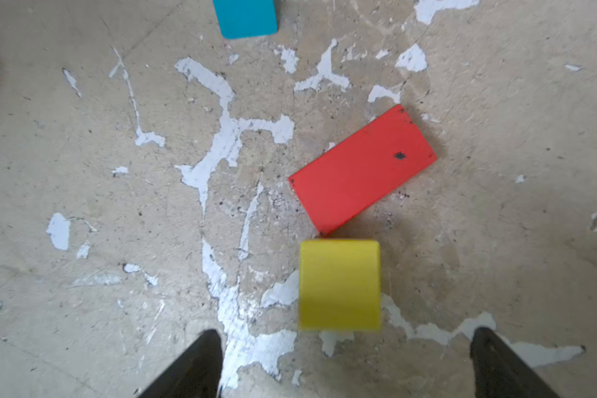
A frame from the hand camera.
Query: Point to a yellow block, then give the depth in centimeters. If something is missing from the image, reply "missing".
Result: column 340, row 284, 11.4 cm
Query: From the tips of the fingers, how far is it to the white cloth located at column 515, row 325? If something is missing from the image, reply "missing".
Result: missing
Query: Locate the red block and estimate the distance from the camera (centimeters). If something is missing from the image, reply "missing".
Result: column 362, row 169, 13.3 cm
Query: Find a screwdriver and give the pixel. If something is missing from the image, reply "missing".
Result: missing
